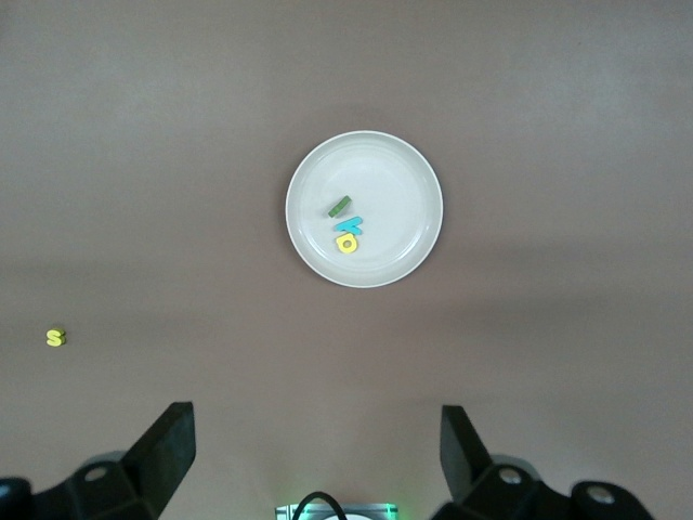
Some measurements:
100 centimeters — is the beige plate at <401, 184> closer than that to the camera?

yep

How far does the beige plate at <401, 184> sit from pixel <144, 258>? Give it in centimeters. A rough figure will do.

about 36 centimeters

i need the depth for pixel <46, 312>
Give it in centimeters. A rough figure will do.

about 58 centimeters

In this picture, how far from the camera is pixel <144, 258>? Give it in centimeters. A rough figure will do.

about 57 centimeters

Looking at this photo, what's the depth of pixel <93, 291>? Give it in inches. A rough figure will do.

about 23 inches

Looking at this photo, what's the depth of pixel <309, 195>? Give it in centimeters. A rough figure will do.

about 54 centimeters

